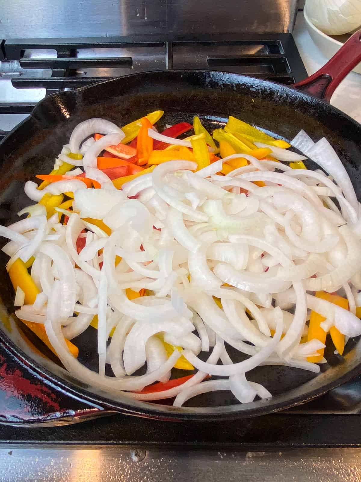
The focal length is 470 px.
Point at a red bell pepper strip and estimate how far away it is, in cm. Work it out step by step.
Location: (69, 178)
Edge pixels: (35, 176), (98, 183)
Span in the image = √((98 - 35)² + (183 - 176)²) = 63 px
Actual span ≈ 5.4 cm
Depth = focal length · actual span / span in the image = 470 · 5.4 / 63 = 40.3 cm
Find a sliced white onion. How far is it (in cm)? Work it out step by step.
Location: (93, 129)
Edge pixels: (70, 138), (117, 126)
Span in the image = √((117 - 70)² + (138 - 126)²) = 49 px
Actual span ≈ 4.5 cm
Depth = focal length · actual span / span in the image = 470 · 4.5 / 49 = 43.2 cm
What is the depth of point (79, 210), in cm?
38.4
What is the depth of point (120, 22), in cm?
53.1
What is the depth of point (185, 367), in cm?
33.2
